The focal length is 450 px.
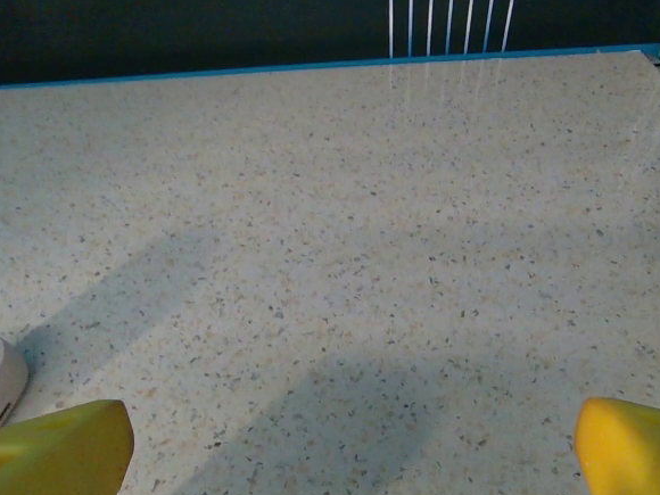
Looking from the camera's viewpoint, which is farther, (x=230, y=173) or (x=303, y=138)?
(x=303, y=138)

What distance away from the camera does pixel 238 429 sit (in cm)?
19.4

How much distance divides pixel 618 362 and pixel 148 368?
22.3 centimetres

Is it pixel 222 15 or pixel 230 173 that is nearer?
pixel 230 173

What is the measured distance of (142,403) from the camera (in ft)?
0.681

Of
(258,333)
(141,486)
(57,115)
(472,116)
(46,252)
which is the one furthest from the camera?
(57,115)

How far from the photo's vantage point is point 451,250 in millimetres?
253

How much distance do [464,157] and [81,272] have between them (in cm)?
25.9

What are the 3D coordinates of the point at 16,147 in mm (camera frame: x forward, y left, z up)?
(378, 260, 83)

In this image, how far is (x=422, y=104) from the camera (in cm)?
36.6

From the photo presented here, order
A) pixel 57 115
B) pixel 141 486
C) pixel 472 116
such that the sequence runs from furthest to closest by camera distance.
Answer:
pixel 57 115
pixel 472 116
pixel 141 486

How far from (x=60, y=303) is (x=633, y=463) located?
0.273m

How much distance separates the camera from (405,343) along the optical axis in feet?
0.706

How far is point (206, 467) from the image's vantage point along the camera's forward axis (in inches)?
7.27

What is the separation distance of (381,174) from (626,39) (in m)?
0.318

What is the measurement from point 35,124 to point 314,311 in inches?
13.14

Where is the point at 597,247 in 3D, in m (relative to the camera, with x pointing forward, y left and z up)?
(0.244, -0.151, 0.000)

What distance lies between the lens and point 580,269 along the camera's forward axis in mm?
235

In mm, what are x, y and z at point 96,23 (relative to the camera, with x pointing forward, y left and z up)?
(446, 229, 220)

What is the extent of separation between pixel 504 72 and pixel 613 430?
37.9cm

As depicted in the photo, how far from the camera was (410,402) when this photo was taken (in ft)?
0.639

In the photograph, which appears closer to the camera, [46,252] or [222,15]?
[46,252]

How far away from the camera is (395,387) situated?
7.89 inches
